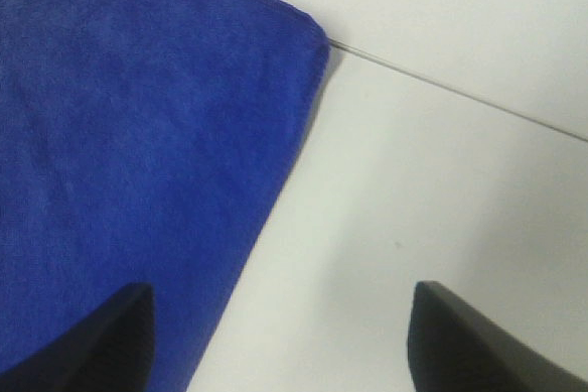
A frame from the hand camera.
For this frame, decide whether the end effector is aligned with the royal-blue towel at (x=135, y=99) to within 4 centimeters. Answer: no
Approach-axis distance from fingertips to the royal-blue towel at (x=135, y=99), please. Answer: ~17 centimeters
